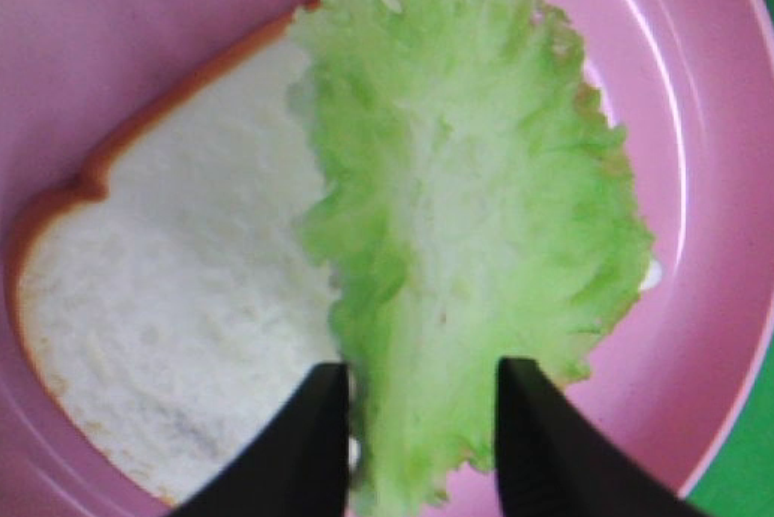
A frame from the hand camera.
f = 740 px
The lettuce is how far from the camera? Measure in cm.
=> 15.0 centimetres
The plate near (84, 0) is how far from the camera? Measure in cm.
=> 14.7 centimetres
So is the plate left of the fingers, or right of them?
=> left
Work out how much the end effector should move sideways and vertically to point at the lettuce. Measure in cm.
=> 1.3 centimetres right / 1.7 centimetres up
